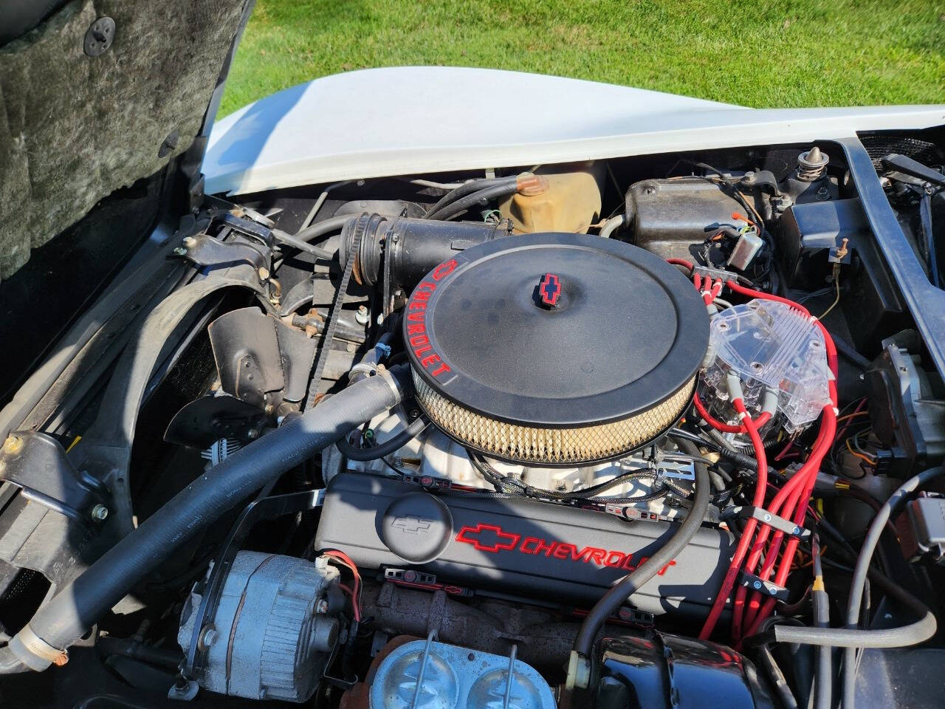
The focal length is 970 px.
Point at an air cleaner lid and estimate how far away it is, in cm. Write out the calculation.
Position in the image: (557, 330)
Endpoints: (404, 324), (707, 333)
Size in the image = sqrt((707 - 404)^2 + (333 - 324)^2) = 303 px
Real size: about 33.5 cm
Depth = focal length * real size / size in the image = 970 * 33.5 / 303 = 107.2 cm
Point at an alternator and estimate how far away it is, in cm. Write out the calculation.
Position in the image: (266, 628)
Endpoints: (215, 691), (320, 560)
Size in the image = sqrt((320 - 215)^2 + (691 - 560)^2) = 168 px
Real size: about 18.0 cm
Depth = focal length * real size / size in the image = 970 * 18.0 / 168 = 103.9 cm
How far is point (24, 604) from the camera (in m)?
1.088
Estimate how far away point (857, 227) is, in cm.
131.4
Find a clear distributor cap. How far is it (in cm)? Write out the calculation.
Position in the image: (771, 360)
Endpoints: (715, 314), (827, 404)
Size in the image = sqrt((827 - 715)^2 + (404 - 314)^2) = 144 px
Real size: about 17.2 cm
Depth = focal length * real size / size in the image = 970 * 17.2 / 144 = 115.9 cm
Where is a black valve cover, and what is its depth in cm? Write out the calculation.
Position in the image: (516, 543)
Endpoints: (323, 515), (723, 574)
Size in the image = sqrt((723 - 323)^2 + (574 - 515)^2) = 404 px
Real size: about 45.7 cm
Depth = focal length * real size / size in the image = 970 * 45.7 / 404 = 109.7 cm
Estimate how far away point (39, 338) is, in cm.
122.4
